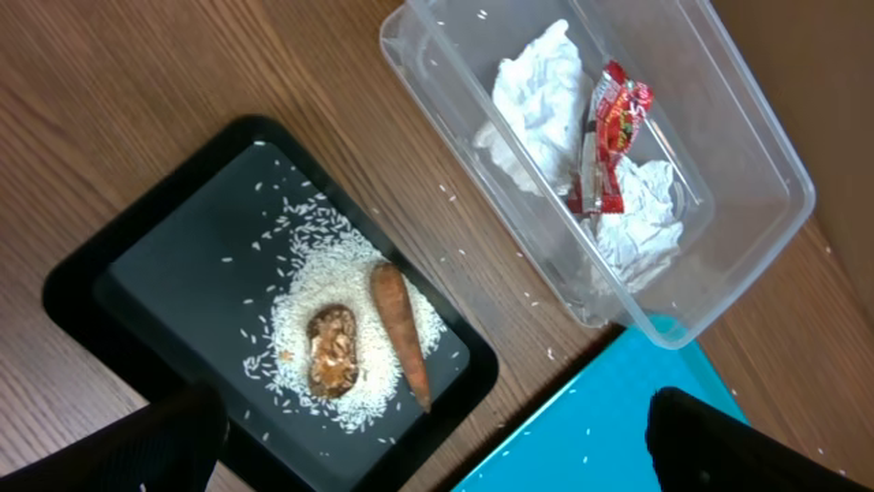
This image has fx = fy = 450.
tool-frame planar end effector move to the red wrapper - right by 0.156 m / up by 0.015 m
forward gap from fingertips along the gripper's axis to the black tray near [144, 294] - 0.193 m
finger-to-orange-brown stick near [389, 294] gap - 0.236 m
lateral gap from the fingertips to the black tray - left by 0.208 m
